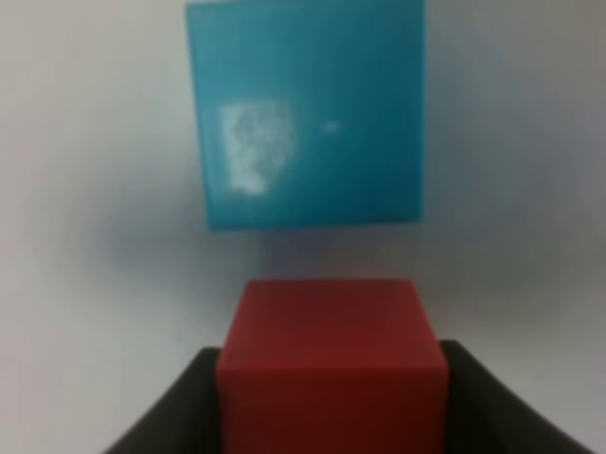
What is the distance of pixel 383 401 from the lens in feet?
0.370

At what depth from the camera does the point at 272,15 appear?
3.83 inches

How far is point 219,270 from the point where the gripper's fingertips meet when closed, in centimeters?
5.6

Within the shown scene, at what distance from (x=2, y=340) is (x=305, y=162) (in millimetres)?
126

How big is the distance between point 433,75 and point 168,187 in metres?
0.077

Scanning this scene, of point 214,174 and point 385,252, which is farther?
point 385,252

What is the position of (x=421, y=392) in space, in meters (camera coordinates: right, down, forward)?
(0.023, 0.032, 0.113)

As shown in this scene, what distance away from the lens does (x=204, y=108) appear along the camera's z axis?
10.2 centimetres

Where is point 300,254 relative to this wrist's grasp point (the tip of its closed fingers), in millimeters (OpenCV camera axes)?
(-4, -22, 43)

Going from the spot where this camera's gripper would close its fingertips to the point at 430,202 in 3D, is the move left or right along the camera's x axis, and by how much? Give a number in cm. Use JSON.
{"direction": "right", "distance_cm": 3.2}

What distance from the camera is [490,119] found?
5.89 inches

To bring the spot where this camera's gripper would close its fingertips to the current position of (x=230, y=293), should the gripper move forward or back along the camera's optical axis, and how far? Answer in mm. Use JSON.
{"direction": "forward", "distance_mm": 48}

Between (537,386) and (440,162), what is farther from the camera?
(440,162)

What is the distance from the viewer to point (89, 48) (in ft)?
0.499

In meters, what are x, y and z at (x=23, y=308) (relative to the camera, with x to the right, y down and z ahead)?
(-0.084, 0.024, 0.173)

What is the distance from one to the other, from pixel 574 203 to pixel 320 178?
0.084 m

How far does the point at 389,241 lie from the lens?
16.0cm

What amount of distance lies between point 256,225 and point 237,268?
0.197ft

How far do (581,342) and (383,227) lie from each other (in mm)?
65

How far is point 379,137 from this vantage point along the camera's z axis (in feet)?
0.337

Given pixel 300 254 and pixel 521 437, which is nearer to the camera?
pixel 521 437

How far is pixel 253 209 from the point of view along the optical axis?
107 mm

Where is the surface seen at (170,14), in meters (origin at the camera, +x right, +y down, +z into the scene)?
(-0.034, -0.055, 0.149)

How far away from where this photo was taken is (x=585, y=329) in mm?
163

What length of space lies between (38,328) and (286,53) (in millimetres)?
124
